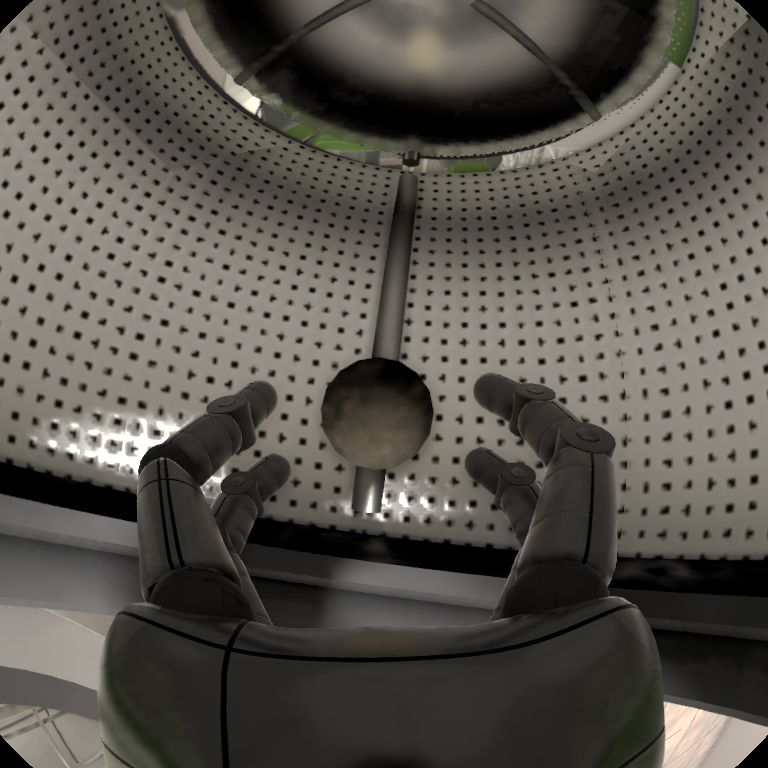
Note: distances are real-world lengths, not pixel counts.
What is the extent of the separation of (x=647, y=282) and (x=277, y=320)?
264 mm

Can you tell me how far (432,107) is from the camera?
199 mm

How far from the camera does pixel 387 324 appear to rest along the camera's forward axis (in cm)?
22.4

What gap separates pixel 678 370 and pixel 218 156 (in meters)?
0.37

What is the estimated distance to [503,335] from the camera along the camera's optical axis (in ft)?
0.70

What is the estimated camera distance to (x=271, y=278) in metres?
0.22

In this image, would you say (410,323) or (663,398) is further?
(410,323)

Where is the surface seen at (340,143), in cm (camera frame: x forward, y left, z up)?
(25.1, 4.4, 24.4)

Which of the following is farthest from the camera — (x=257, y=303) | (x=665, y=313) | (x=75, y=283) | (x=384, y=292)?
(x=384, y=292)

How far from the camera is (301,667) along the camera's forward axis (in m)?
0.02

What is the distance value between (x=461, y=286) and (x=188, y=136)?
0.27m

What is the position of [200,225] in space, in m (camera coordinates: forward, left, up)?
(0.188, 0.139, 0.120)

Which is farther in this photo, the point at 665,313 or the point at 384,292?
the point at 384,292

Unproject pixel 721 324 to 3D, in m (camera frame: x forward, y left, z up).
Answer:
(0.103, -0.195, 0.034)

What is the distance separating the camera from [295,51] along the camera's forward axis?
14.4 cm

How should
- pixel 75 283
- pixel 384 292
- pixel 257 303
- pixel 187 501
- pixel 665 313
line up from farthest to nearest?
pixel 384 292, pixel 257 303, pixel 665 313, pixel 75 283, pixel 187 501

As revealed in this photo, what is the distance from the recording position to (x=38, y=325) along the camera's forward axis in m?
0.10

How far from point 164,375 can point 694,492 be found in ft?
1.06

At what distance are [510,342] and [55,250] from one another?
0.31 m

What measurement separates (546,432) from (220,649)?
93mm

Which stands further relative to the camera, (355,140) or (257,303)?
(355,140)

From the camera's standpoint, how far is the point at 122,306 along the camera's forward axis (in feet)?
0.48

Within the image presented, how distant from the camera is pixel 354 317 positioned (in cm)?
23.1
